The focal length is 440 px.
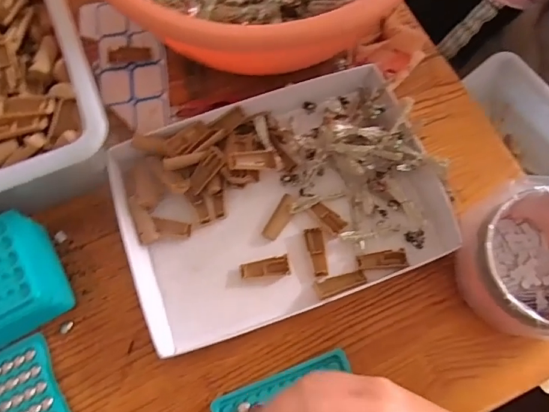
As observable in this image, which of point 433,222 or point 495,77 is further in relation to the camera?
point 495,77

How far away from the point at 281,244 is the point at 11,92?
0.281 meters

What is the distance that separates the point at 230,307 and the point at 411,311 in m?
0.174

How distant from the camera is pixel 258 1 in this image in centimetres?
47.3

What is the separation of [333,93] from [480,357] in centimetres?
29.7

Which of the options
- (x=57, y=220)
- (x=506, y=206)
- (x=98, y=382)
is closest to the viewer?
(x=506, y=206)

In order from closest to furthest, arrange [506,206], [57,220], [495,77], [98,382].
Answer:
[506,206], [98,382], [57,220], [495,77]

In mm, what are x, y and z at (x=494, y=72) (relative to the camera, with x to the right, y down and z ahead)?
(381, -231, 763)

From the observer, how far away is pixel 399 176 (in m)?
0.453

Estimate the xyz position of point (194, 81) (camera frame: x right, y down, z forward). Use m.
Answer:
(-0.092, -0.143, 0.510)

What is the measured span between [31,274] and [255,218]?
208 mm

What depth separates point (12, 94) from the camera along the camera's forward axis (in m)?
0.391

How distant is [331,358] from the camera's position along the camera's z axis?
414 millimetres

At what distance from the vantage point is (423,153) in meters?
0.427

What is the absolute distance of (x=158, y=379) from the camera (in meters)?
0.419

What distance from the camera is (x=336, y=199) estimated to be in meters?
0.457

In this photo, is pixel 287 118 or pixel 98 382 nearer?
pixel 98 382

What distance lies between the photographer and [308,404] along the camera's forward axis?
0.813 ft

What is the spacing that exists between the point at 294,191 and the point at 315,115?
0.286ft

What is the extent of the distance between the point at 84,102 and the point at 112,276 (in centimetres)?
17.5

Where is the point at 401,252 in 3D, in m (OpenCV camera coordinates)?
(0.125, 0.046, 0.434)

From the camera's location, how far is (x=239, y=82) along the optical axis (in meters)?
0.511
